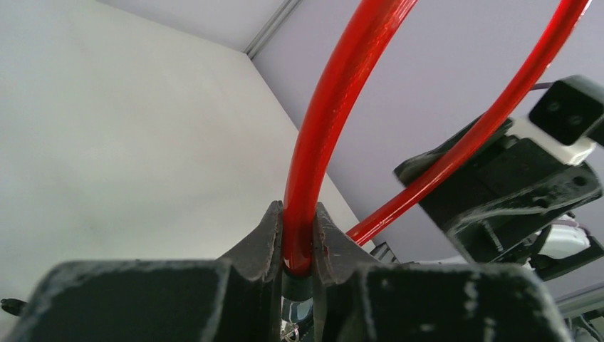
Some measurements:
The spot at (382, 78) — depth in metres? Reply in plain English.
0.806 m or so.
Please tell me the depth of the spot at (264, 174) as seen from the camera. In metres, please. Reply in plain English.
Maybe 0.640 m.
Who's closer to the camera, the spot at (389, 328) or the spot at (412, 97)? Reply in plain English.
The spot at (389, 328) is nearer the lens.
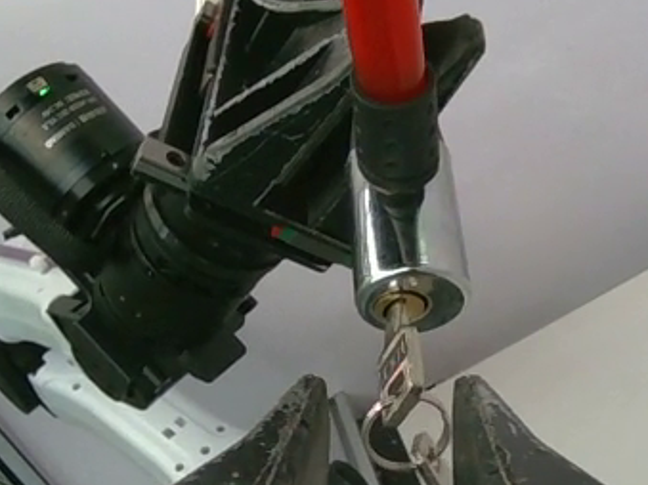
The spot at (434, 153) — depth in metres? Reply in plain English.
0.166 m or so.
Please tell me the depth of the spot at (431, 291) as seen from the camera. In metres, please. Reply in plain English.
Maybe 0.164 m.
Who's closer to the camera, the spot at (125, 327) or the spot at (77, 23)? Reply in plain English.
The spot at (125, 327) is nearer the lens.
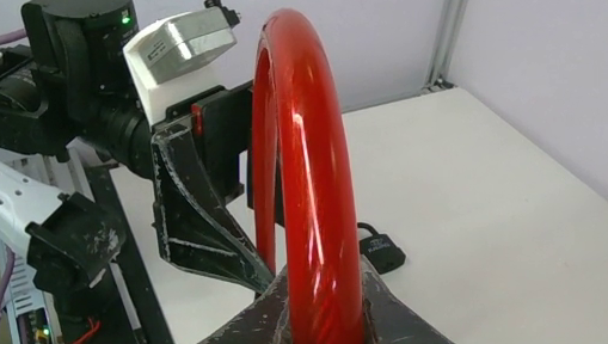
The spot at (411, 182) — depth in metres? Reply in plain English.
0.815 m or so.
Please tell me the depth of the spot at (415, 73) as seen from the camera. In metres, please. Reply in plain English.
Maybe 1.092 m.
